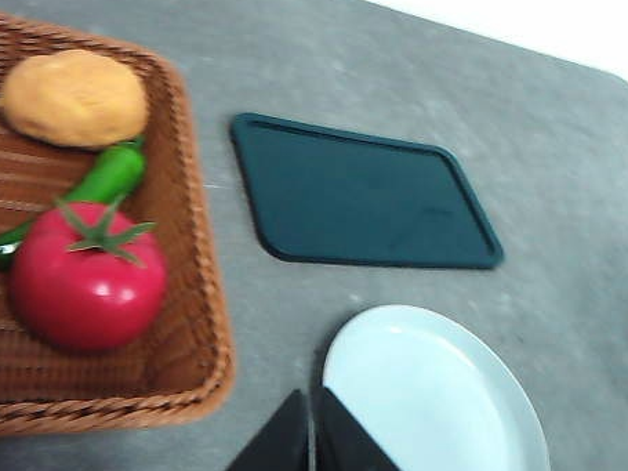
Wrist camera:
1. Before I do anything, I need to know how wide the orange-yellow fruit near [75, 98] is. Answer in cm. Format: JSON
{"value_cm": 6.4}
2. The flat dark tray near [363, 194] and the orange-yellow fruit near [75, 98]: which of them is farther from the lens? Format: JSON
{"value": "flat dark tray"}
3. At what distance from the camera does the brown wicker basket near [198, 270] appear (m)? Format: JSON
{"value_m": 0.376}
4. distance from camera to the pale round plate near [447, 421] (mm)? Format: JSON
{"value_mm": 469}
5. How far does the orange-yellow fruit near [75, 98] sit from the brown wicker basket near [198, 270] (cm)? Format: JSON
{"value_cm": 14.1}
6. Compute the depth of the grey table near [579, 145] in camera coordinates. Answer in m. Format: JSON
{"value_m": 0.887}
